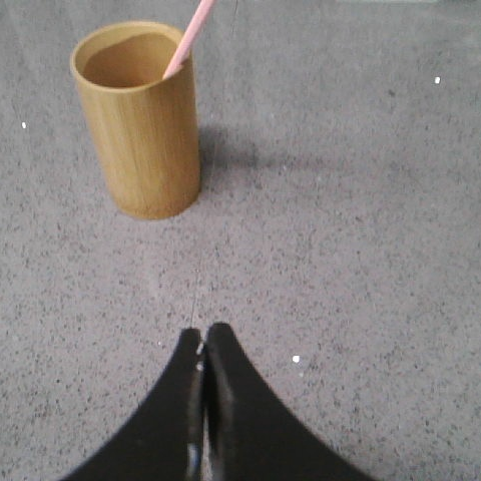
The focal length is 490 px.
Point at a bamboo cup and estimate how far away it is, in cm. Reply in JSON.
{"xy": [140, 115], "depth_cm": 31.2}
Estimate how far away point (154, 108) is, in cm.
31.1
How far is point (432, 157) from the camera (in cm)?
43.2
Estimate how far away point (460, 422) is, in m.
0.294
